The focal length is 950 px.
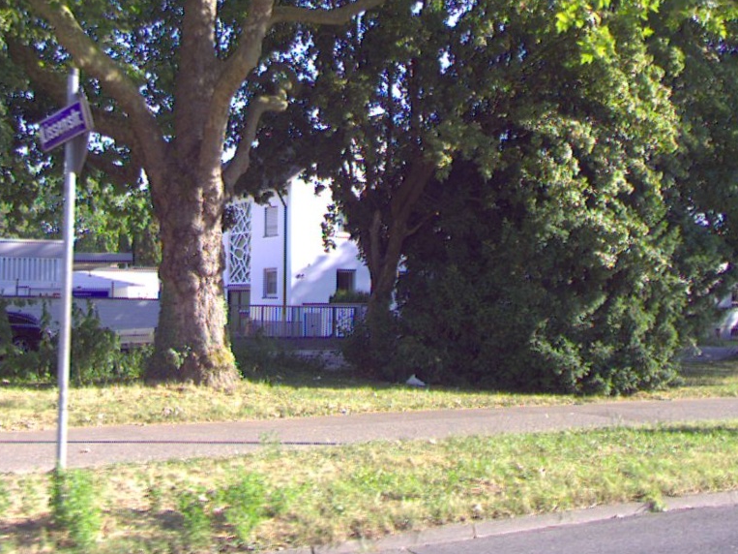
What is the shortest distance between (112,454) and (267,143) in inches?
581

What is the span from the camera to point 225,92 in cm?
1458

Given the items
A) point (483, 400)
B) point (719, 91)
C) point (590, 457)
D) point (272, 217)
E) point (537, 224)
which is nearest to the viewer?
point (590, 457)

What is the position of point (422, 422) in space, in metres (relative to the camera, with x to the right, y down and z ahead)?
(0.64, 1.78, 12.30)

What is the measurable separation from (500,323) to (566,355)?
1.37m

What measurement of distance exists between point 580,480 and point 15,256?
3028 cm

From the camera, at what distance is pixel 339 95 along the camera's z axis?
21193 millimetres

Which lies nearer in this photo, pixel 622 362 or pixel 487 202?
pixel 622 362

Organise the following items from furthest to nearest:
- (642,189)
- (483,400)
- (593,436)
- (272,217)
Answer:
(272,217)
(642,189)
(483,400)
(593,436)

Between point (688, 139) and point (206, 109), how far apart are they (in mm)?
11055

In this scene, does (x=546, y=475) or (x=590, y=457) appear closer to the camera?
(x=546, y=475)

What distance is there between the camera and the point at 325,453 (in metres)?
9.07

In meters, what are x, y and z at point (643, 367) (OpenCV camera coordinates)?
(4.92, 1.58, 18.24)

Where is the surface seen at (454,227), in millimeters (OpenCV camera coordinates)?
(1703, -984, 20165)

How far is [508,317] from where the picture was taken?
18.0 meters

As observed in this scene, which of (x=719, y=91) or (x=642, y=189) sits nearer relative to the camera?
(x=642, y=189)

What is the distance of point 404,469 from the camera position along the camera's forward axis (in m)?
8.06

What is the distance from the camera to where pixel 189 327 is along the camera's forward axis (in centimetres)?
1517

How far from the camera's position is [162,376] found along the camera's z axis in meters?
14.9

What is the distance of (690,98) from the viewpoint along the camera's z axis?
26.1 m

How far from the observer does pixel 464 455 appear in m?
8.45

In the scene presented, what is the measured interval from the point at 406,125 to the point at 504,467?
41.5 ft

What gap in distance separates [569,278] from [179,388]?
8.76 meters
